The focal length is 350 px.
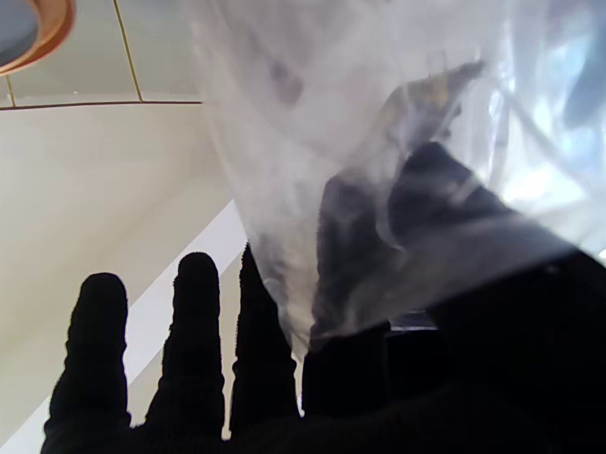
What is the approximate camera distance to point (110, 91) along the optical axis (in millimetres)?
337

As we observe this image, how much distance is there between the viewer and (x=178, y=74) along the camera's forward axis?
1.252 feet

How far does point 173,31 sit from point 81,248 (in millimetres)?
258

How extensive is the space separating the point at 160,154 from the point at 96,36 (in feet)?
0.424

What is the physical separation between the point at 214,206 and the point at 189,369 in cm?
30.3

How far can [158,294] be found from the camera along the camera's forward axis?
1.151 feet

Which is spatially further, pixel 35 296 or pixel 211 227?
pixel 211 227

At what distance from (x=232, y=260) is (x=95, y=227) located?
0.489 ft

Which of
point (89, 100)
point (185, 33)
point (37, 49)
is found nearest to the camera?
point (37, 49)

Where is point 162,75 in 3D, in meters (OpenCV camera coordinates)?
(-0.156, -0.168, 0.370)

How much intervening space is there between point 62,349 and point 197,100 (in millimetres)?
297

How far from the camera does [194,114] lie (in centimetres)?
39.4

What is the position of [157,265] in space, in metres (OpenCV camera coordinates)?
(-0.155, 0.041, 0.355)

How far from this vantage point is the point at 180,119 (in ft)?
1.262

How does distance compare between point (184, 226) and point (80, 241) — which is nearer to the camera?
point (80, 241)

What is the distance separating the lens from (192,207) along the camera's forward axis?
1.260ft

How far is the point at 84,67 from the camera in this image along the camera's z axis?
0.323m

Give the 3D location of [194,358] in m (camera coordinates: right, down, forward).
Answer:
(-0.037, 0.045, 0.115)

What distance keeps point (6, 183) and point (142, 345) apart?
19.7 centimetres

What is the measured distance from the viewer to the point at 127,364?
1.073ft

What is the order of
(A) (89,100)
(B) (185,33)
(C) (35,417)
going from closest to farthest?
1. (C) (35,417)
2. (A) (89,100)
3. (B) (185,33)

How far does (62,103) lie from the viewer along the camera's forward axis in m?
0.313

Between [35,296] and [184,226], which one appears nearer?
[35,296]
